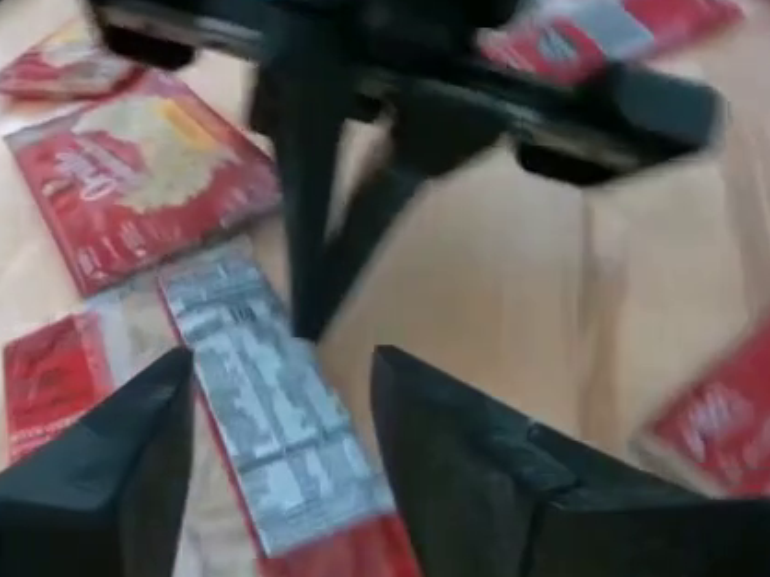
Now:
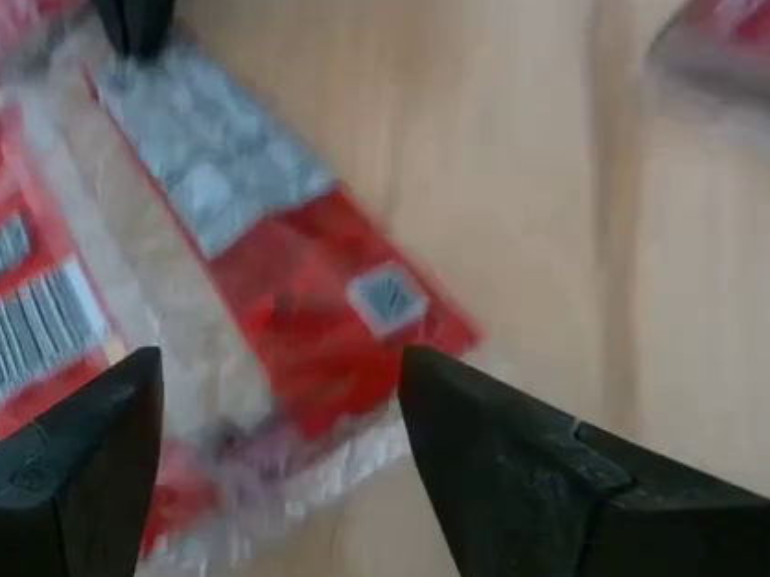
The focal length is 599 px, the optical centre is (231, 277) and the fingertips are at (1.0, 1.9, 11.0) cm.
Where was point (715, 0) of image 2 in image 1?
[680, 418]
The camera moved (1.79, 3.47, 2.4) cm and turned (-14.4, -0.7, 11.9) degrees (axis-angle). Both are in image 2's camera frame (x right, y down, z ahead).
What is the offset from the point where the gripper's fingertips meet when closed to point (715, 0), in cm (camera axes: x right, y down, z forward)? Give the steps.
In image 1: (680, 418)
Lens distortion: small
Corrected for the turn = (680, 418) rotated by (14.4, 0.7, -11.9) degrees = (692, 171)
Parallax in y = 171 - 0 = 171 px
Pixels from centre = 171 - 277 = -106 px
Depth = (focal length × move down - pixels from centre × move ahead) / parallax = (599 × 3.47 - (-106) × 2.4) / 171 = (2078.53 - (-254.4)) / 171 = 2332.93 / 171 = 13.6 cm
Right of the camera ≈ 11.2 cm
Down from the camera ≈ -6.4 cm
Offset = (right, down, depth) - fingertips = (11.2, -6.4, 13.6) - (1.0, 1.9, 11.0) = (10.2, -8.3, 2.6) cm
Would closing now pinch that exact spot? no
